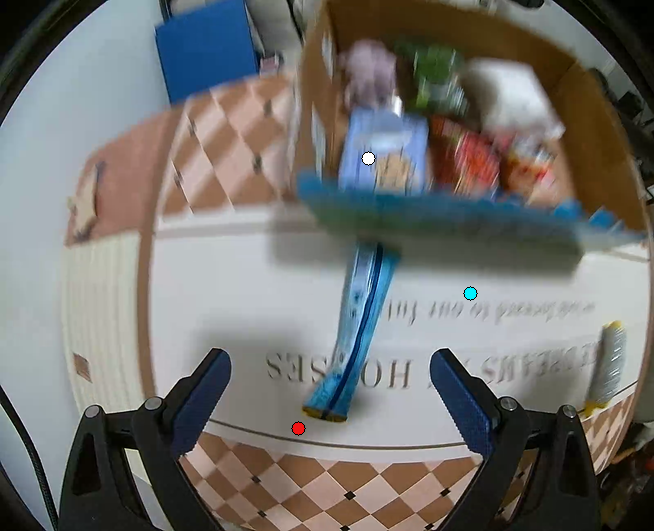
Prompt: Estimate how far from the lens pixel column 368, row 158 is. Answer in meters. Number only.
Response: 0.189

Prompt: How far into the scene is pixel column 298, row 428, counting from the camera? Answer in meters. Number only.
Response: 0.229

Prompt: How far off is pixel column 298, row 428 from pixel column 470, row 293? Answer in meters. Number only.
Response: 0.220

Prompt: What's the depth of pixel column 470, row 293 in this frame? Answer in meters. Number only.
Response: 0.212

